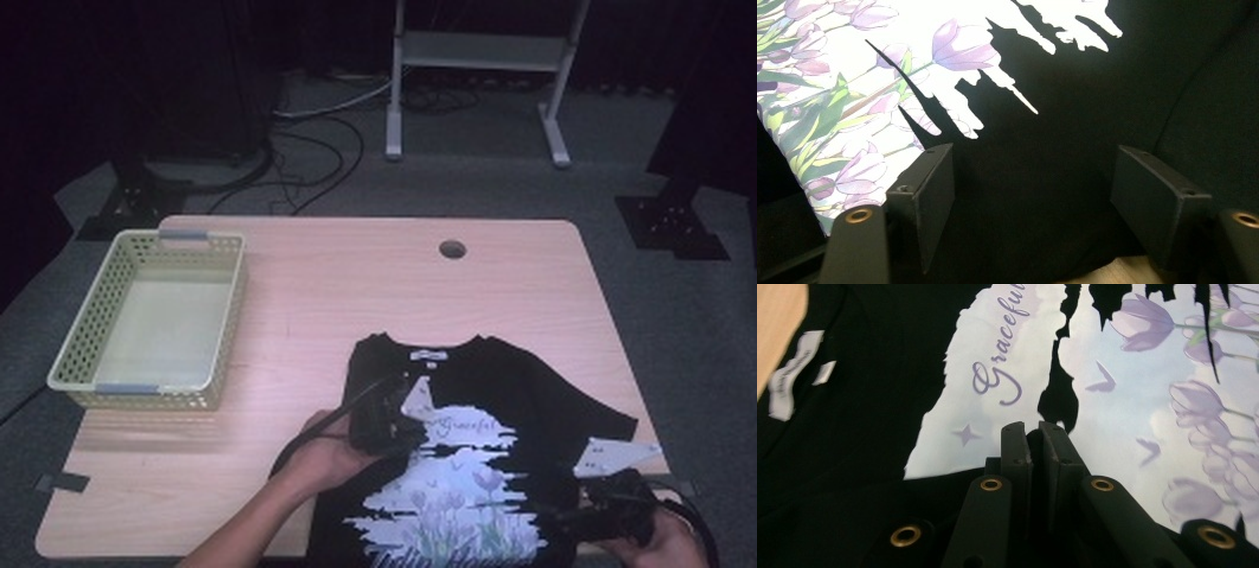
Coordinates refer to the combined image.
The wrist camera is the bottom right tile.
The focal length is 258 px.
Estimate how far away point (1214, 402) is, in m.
0.125
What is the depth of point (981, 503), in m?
0.065
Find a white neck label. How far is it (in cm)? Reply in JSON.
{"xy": [789, 381], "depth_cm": 14.5}
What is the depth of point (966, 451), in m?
0.133
